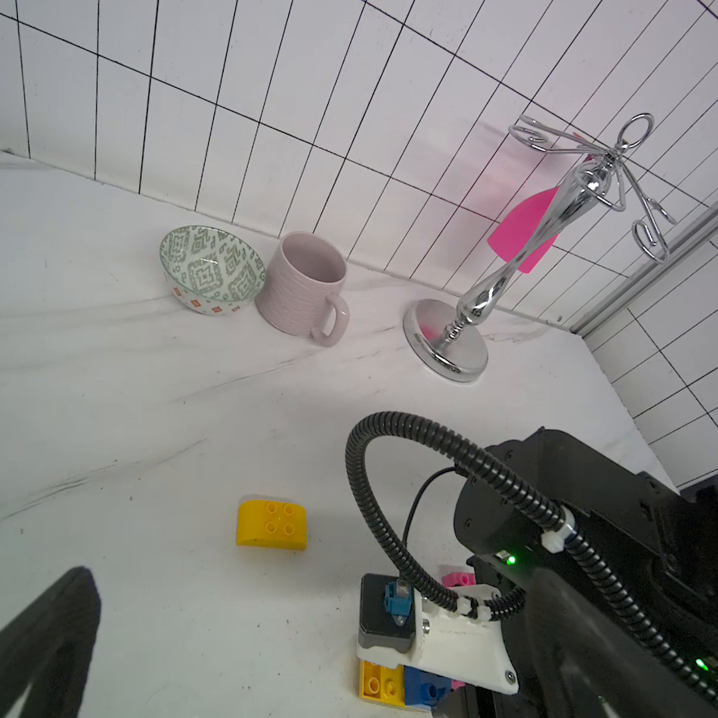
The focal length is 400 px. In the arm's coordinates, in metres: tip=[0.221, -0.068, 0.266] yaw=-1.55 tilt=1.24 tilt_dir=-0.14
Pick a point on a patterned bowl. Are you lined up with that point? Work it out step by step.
Patterned bowl: pixel (213, 270)
Where the gripper would land if it went straight down: (154, 694)
Offset right in the picture ≈ -0.032 m (measured parallel to the ground, though from here the point appears right of the landing spot)
Offset up in the picture ≈ 0.371 m
Picture right, in the arm's axes = (cos(yaw), sin(yaw)) = (cos(-1.55), sin(-1.55)) = (0.021, -1.000)
Picture up, in the arm's axes = (-sin(yaw), cos(yaw)) = (1.000, 0.021)
Move = offset right * picture right + offset up * picture up = -0.032 * (0.021, -1.000) + 0.371 * (1.000, 0.021) = (0.370, 0.040) m
Target = tip + move = (0.221, -0.068) + (0.370, 0.040) = (0.591, -0.028) m
Length of the move = sqrt(0.370^2 + 0.040^2) = 0.372 m
Lined up (within 0.02 m)? 0.372 >= 0.02, so no
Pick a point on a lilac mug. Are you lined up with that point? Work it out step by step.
Lilac mug: pixel (297, 297)
Where the gripper would land if it went straight down: (154, 694)
Offset right in the picture ≈ 0.064 m
Offset up in the picture ≈ 0.339 m
Picture right, in the arm's axes = (cos(yaw), sin(yaw)) = (cos(-1.55), sin(-1.55)) = (0.021, -1.000)
Picture up, in the arm's axes = (-sin(yaw), cos(yaw)) = (1.000, 0.021)
Move = offset right * picture right + offset up * picture up = 0.064 * (0.021, -1.000) + 0.339 * (1.000, 0.021) = (0.340, -0.057) m
Target = tip + move = (0.221, -0.068) + (0.340, -0.057) = (0.561, -0.125) m
Length of the move = sqrt(0.340^2 + (-0.057)^2) = 0.345 m
Lined up (within 0.02 m)? 0.345 >= 0.02, so no
